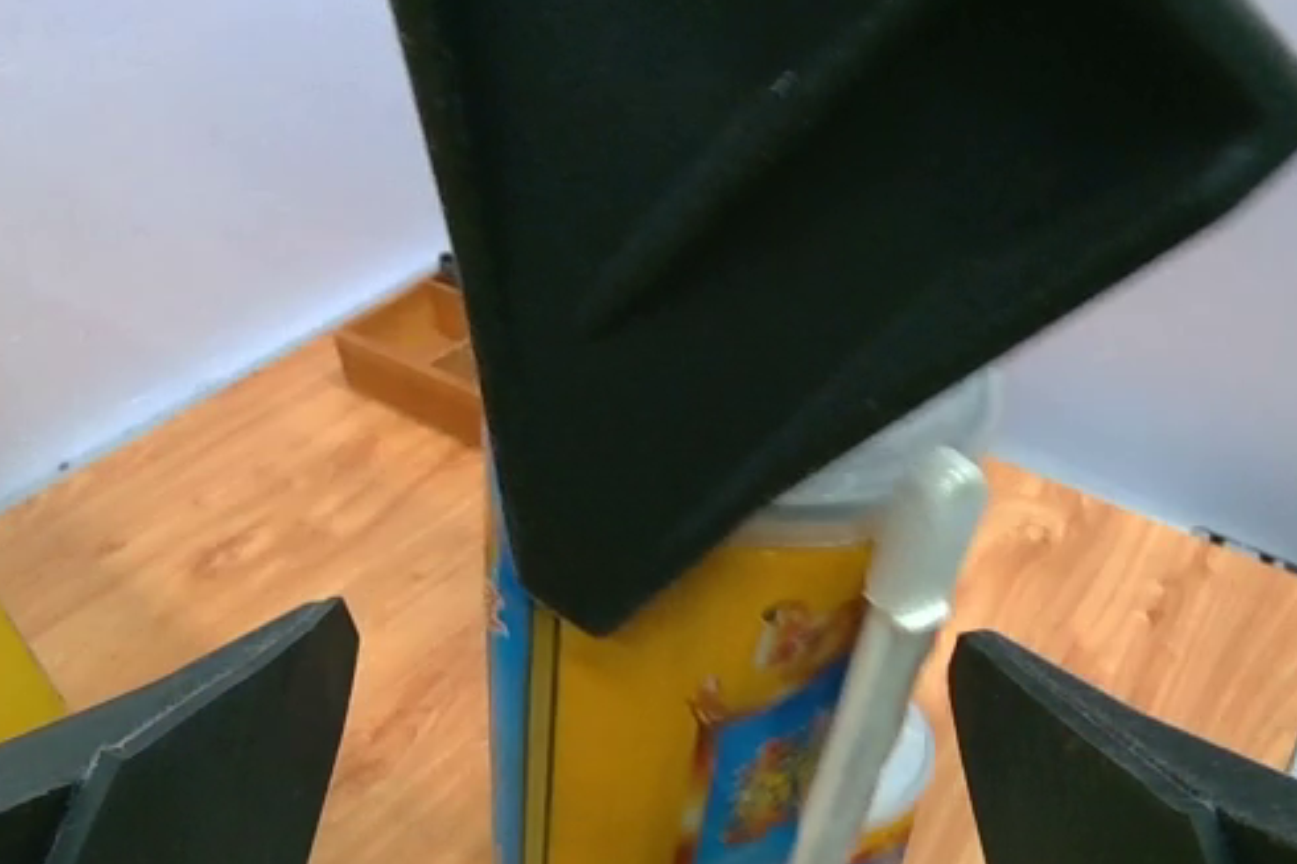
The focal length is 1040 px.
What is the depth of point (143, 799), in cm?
9.1
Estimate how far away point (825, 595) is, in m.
0.113
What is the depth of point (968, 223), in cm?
7.4
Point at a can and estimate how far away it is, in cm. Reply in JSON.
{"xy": [653, 743], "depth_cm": 12.2}
